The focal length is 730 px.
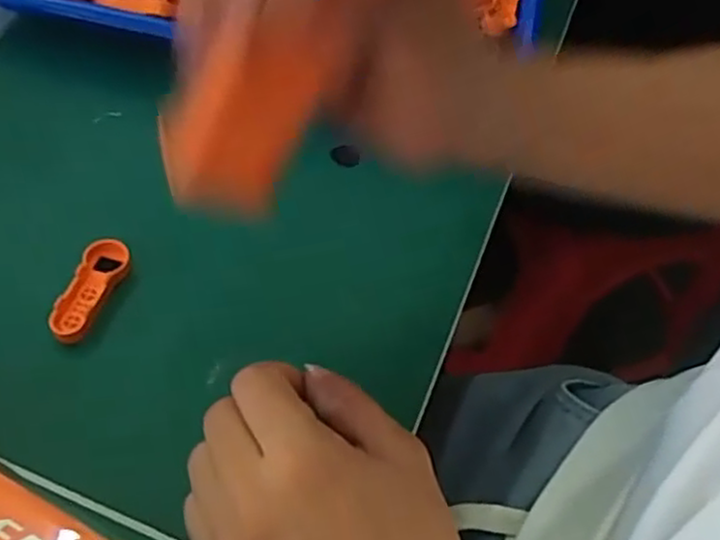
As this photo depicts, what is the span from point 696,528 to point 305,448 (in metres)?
0.126

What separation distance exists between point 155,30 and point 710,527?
1.123 ft

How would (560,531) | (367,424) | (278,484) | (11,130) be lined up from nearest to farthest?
(278,484)
(367,424)
(560,531)
(11,130)

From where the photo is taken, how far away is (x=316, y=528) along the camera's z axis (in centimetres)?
22.0

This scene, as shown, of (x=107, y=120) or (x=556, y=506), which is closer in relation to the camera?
(x=556, y=506)

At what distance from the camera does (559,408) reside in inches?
15.90

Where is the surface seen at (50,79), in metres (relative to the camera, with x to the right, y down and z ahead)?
(-0.171, -0.105, 0.401)

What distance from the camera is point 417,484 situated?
24.6cm

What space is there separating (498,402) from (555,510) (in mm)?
99

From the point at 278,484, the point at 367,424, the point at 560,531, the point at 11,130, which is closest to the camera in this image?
the point at 278,484

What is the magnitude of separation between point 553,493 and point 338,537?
16.4 centimetres

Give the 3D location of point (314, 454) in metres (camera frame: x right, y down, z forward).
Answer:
(-0.015, 0.058, 0.230)

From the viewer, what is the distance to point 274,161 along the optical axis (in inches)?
9.31

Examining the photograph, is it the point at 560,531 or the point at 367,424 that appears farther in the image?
the point at 560,531

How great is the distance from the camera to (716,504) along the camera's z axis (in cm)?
22.7

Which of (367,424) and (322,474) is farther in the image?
(367,424)

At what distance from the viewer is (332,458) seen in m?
0.231

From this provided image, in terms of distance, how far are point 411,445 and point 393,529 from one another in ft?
0.105

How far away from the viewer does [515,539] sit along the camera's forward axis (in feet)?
1.118

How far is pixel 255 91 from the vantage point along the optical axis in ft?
0.701

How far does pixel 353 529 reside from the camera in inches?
8.85

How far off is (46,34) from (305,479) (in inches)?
12.82

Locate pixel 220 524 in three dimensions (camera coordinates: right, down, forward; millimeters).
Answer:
(-45, 81, 232)
